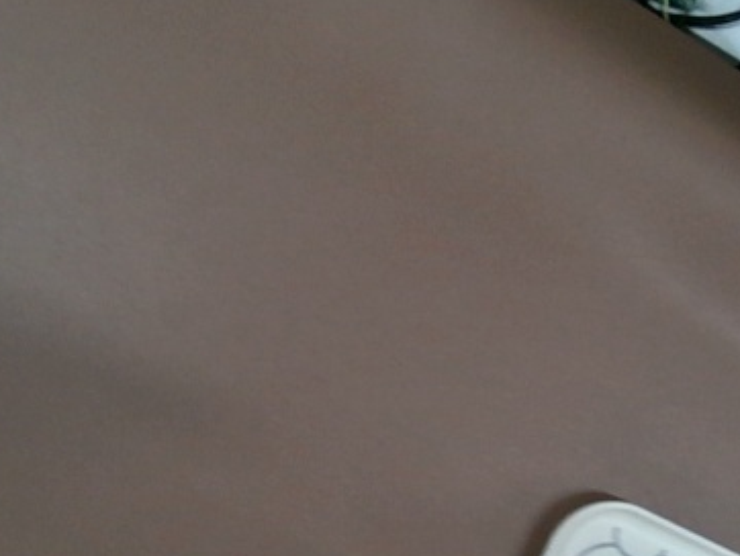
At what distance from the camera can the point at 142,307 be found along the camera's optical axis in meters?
0.38

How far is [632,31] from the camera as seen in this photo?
40.8 centimetres

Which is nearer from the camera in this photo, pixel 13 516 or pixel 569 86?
pixel 13 516

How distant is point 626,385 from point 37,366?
0.922 feet

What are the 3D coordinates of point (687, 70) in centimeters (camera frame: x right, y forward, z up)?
(16.2, 40.8, 10.5)

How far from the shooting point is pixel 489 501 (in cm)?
37.3

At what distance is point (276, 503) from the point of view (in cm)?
36.6

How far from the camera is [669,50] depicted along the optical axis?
16.09 inches

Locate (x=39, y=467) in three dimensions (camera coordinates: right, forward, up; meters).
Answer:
(-0.152, 0.362, -0.087)

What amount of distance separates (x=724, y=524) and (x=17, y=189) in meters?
0.38

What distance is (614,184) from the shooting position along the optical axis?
39.8 cm

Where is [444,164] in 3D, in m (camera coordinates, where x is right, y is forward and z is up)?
(0.037, 0.394, 0.054)

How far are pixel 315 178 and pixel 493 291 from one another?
0.10 m

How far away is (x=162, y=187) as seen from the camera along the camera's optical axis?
15.08 inches

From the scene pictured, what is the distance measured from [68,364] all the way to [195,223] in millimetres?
88

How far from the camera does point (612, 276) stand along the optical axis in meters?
0.39

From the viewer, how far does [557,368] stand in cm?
38.4

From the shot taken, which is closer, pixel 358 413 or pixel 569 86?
pixel 358 413

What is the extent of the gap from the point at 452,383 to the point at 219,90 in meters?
0.18

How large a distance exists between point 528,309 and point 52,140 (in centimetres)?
23.9
